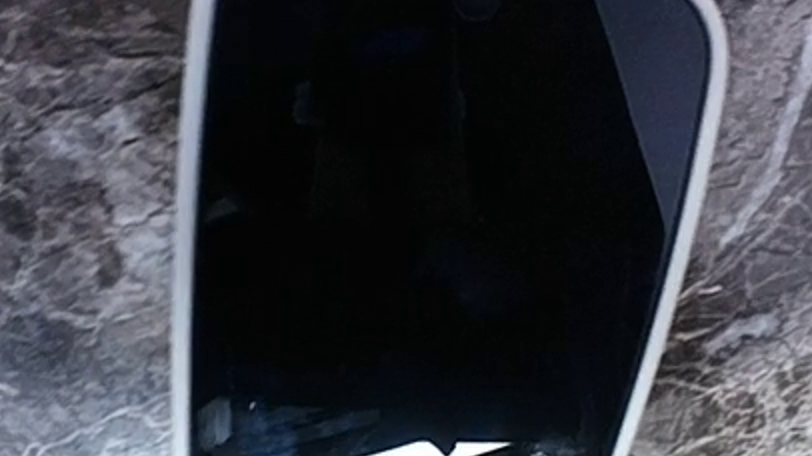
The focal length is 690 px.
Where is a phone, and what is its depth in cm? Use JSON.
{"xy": [437, 237], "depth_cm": 10.3}
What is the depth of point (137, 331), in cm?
11.5
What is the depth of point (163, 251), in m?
0.110
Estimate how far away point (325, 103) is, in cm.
9.7
